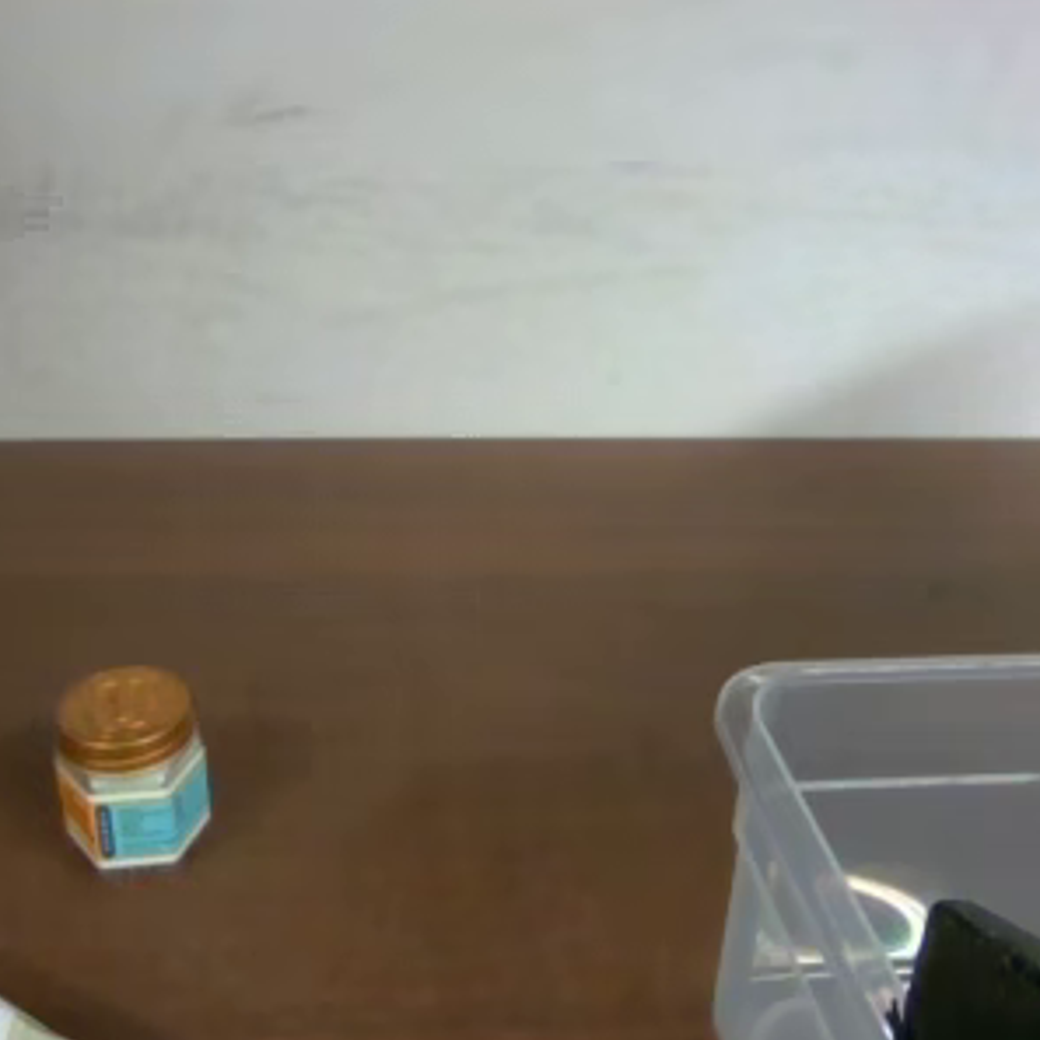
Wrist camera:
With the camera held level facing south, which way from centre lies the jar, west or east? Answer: East
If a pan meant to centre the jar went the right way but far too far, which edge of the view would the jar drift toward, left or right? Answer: Right
